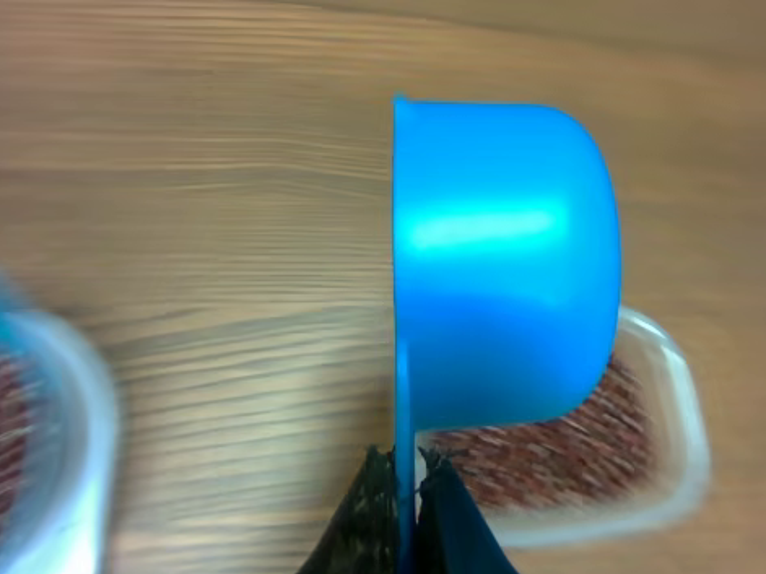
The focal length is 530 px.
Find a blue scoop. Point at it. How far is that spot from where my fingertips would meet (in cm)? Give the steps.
Where the fingertips would meet: pixel (420, 483), depth ≈ 9.5 cm
Blue scoop: pixel (508, 243), depth ≈ 10.0 cm
Forward = object depth - fingertip depth = 10.0 - 9.5 = 0.5 cm
Right of the fingertips ≈ 1.6 cm
Down from the fingertips ≈ -4.4 cm
Straight-line distance = sqrt(forward^2 + right^2 + down^2) = sqrt(0.5^2 + 1.6^2 + (-4.4)^2) = 4.7 cm
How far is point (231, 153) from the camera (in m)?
0.360
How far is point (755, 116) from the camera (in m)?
0.485
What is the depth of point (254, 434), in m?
0.301
